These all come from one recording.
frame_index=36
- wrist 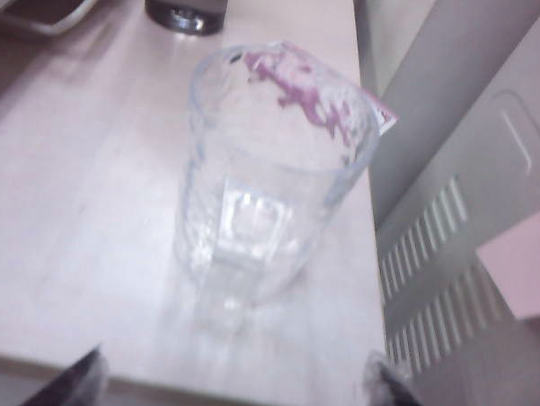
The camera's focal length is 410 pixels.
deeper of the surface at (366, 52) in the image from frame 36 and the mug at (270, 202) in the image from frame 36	The surface at (366, 52) in the image from frame 36
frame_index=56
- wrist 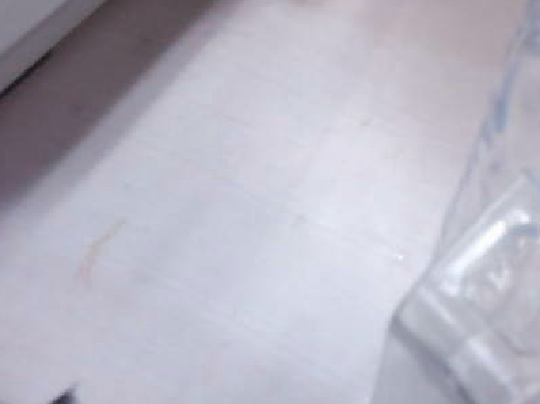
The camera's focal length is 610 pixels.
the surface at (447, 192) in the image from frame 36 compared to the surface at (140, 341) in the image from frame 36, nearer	The surface at (140, 341) in the image from frame 36
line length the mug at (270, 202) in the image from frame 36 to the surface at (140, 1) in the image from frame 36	0.313 m
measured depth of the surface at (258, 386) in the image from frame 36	0.186 m
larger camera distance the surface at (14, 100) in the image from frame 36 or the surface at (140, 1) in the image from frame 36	The surface at (140, 1) in the image from frame 36
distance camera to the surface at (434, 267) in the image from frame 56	0.175 m
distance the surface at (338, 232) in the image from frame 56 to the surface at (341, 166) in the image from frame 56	0.026 m
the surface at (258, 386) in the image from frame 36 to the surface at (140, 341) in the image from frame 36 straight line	0.057 m
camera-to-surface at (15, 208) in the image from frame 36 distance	0.211 m
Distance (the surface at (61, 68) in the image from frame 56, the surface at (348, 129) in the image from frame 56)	0.101 m
